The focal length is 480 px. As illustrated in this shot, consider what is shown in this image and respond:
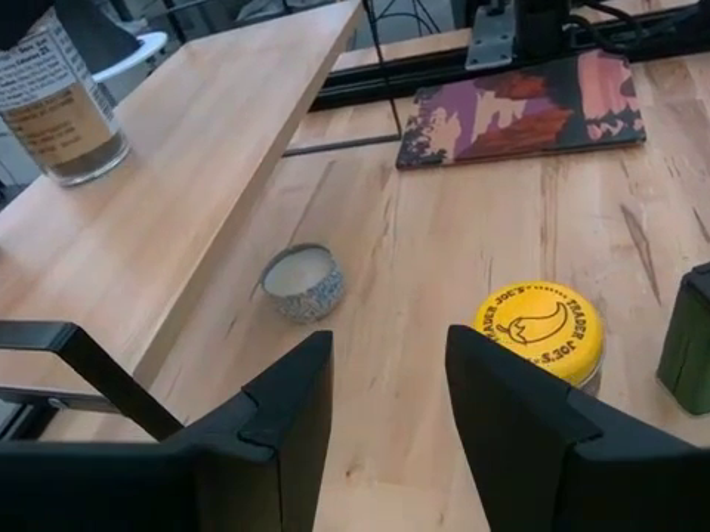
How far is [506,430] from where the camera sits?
0.076 meters

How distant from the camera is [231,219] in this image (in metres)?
0.234

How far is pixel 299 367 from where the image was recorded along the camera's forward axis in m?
0.085

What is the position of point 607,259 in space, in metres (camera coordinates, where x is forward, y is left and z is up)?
(0.330, -0.173, 0.005)

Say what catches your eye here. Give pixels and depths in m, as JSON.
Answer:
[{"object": "plank", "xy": [176, 163], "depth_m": 0.289}]

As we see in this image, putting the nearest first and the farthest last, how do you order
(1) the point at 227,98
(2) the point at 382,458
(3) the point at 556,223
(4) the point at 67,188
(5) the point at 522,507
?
(5) the point at 522,507
(2) the point at 382,458
(4) the point at 67,188
(1) the point at 227,98
(3) the point at 556,223

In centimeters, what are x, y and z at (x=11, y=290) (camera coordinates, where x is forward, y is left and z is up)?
(23.9, 17.5, -1.2)

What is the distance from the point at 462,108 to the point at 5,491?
1.729ft

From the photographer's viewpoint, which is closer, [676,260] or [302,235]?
[676,260]

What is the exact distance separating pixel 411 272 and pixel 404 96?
30.1cm

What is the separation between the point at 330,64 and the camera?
0.354 metres

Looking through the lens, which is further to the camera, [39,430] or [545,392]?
[39,430]

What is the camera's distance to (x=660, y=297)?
11.73 inches

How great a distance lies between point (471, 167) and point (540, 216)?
0.096 metres

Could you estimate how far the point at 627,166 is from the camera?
0.390 m

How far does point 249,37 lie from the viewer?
1.445 ft

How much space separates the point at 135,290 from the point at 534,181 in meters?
0.331

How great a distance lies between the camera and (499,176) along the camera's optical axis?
1.400ft
